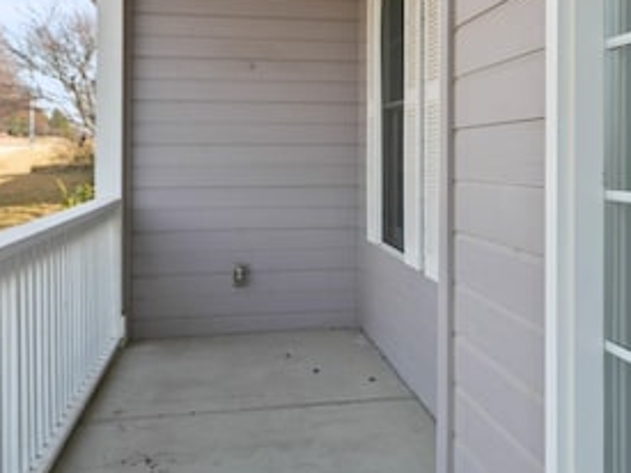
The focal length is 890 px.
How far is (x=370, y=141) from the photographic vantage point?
5854 millimetres

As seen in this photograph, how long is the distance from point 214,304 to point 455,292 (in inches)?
149

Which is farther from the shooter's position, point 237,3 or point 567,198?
point 237,3

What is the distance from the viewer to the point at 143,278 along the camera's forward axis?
6.06m

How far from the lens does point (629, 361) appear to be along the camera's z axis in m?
1.60

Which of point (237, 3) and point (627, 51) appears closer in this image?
point (627, 51)

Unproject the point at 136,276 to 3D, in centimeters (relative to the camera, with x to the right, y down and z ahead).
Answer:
(-116, 27, 605)

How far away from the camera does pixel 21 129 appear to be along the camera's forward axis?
19.6ft

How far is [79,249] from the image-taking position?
462cm

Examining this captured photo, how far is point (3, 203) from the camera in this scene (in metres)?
4.33

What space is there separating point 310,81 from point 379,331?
71.3 inches

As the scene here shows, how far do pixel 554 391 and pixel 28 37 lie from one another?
6341 mm

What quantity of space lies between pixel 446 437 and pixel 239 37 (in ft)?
13.3

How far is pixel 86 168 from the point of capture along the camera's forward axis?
663 cm

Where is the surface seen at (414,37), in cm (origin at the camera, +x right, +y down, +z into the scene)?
(52, -103, 461)

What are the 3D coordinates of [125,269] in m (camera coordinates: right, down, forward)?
(-1.20, 0.21, 5.89)

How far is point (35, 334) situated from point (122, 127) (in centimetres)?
255

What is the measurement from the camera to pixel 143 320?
240 inches

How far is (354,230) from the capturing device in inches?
244

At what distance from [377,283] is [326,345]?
55 centimetres
